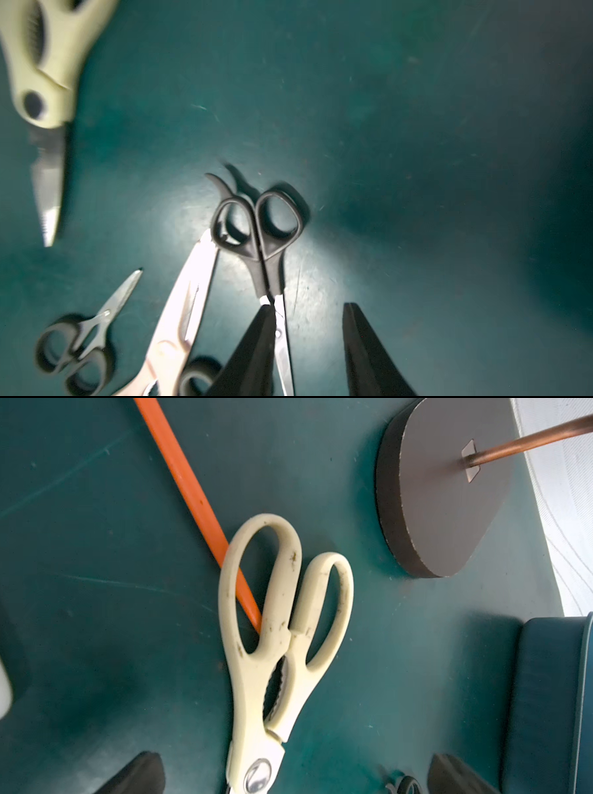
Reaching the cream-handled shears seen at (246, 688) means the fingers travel 22 mm to the left, 2 mm up and 35 mm forward.
